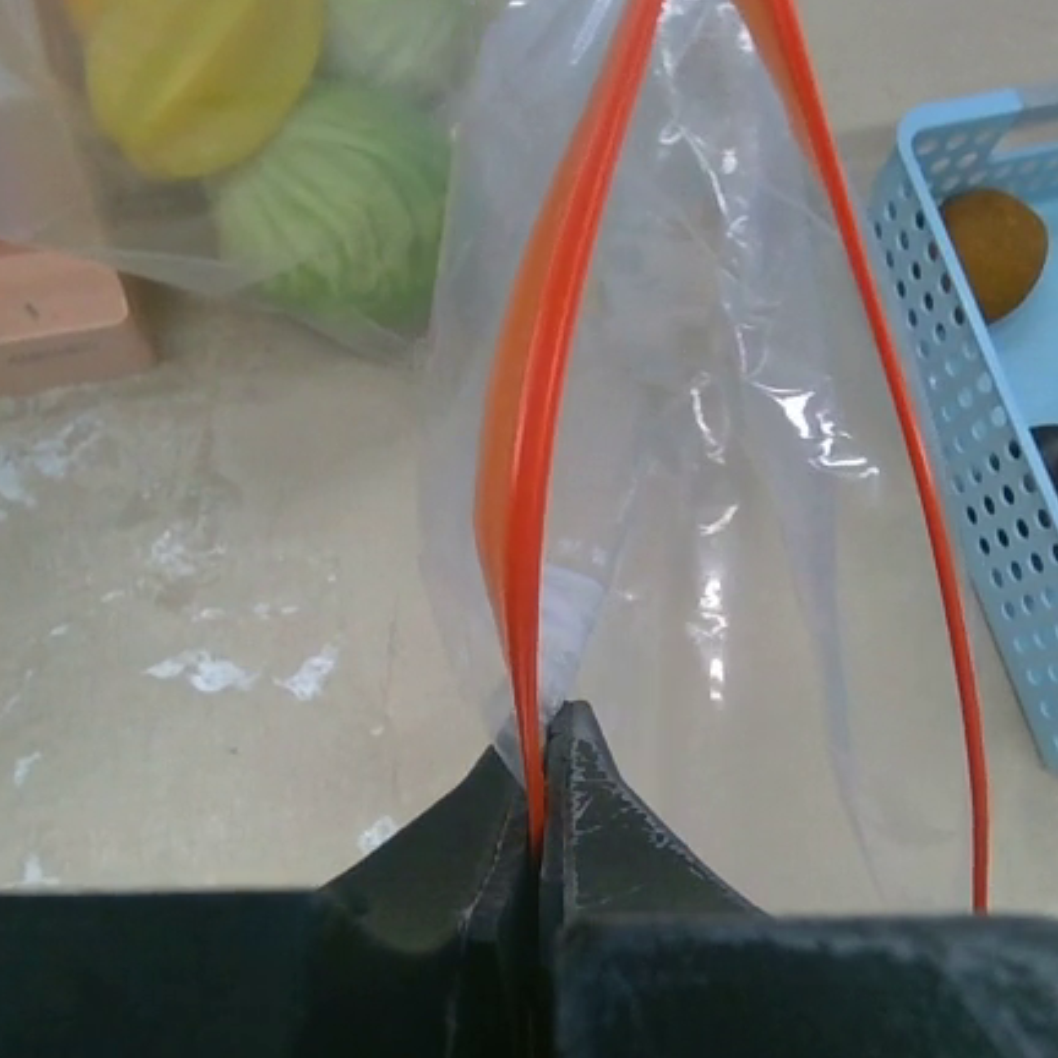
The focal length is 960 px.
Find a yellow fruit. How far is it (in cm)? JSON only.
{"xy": [204, 52], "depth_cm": 30.1}
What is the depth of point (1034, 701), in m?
0.412
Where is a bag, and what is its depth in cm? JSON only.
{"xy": [219, 131], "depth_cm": 31.6}
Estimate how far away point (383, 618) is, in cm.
38.6
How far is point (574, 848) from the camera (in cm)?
8.7
